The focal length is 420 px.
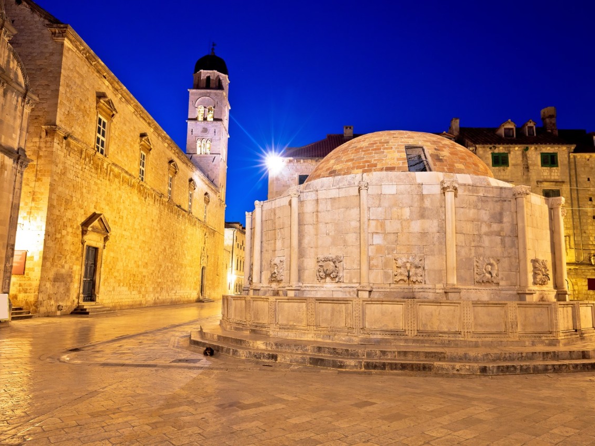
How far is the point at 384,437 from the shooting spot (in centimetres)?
423

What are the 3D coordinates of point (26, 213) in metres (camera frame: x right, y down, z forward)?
(-11.21, -0.39, 17.84)

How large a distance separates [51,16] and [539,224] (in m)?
21.7

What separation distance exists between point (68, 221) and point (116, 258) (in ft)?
16.5

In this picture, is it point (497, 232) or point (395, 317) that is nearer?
point (395, 317)

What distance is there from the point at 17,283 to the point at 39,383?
13.1 m

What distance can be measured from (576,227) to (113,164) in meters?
30.4

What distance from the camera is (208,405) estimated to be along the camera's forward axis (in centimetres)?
533

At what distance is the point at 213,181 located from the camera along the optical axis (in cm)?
4816

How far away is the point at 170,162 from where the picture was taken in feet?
109

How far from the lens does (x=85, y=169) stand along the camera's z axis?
20.9 metres

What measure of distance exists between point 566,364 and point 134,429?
7.49 m

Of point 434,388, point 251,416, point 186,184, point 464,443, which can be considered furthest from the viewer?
point 186,184

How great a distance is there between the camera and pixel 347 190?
1143 cm

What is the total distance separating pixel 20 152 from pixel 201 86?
1442 inches

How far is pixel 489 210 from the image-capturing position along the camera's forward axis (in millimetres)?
10948

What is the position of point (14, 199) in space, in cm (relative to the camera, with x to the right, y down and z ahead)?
(-1036, -85, 1580)

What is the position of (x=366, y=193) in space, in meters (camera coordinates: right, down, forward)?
(1.78, -0.78, 10.96)

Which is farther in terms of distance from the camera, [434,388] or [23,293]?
[23,293]

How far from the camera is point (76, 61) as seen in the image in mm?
20043

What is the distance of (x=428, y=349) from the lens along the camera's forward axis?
26.8ft

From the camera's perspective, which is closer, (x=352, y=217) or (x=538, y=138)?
(x=352, y=217)

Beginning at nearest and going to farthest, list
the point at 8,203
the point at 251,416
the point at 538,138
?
the point at 251,416, the point at 8,203, the point at 538,138
